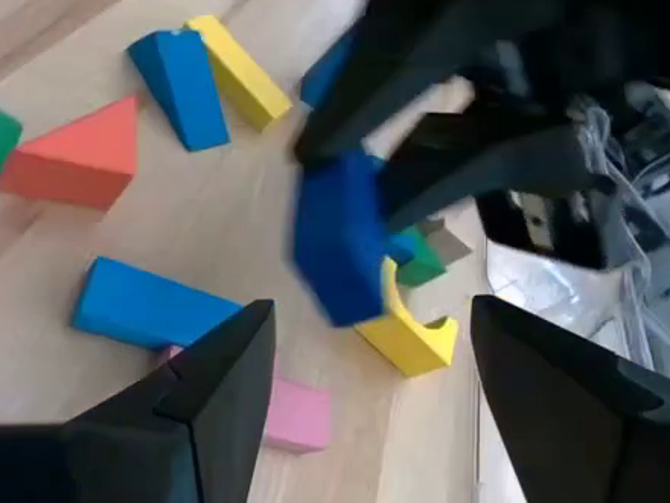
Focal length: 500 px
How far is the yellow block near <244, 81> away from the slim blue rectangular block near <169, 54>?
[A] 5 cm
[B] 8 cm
A
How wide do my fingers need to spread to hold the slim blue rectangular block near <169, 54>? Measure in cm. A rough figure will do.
3 cm.
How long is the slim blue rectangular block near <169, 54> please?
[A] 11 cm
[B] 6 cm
B
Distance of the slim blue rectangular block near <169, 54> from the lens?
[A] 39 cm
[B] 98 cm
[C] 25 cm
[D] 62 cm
C
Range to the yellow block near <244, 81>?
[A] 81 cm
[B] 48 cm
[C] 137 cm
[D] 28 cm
D
